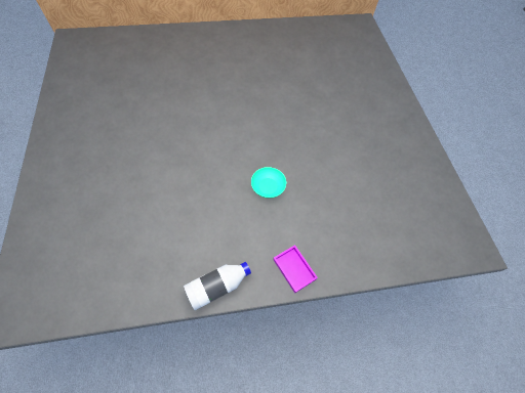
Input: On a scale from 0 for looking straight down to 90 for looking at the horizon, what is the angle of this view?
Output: 29 degrees
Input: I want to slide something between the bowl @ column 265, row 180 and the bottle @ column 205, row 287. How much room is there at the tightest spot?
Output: 17.9 cm
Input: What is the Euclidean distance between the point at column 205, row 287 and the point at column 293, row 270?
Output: 20.8 cm
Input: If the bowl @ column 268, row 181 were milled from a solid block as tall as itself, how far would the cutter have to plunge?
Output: 2.1 cm
